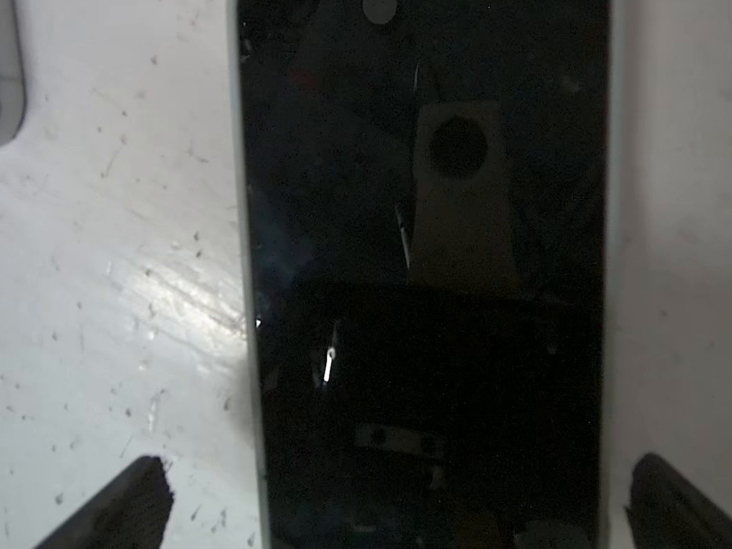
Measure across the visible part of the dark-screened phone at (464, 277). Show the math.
Real span ≈ 7.1 cm
Edge pixels: (250, 277), (603, 277)
Span in the image = 603 - 250 = 353 px
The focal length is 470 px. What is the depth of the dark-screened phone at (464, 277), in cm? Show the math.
Distance = focal length × real span / span in the image = 470 × 7.1 / 353 = 9.5 cm
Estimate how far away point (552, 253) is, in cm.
9.1
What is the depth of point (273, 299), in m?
0.10
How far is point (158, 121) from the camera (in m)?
0.11
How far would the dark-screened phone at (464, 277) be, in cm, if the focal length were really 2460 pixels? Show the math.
Distance = focal length × real span / span in the image = 2460 × 7.1 / 353 = 49.5 cm
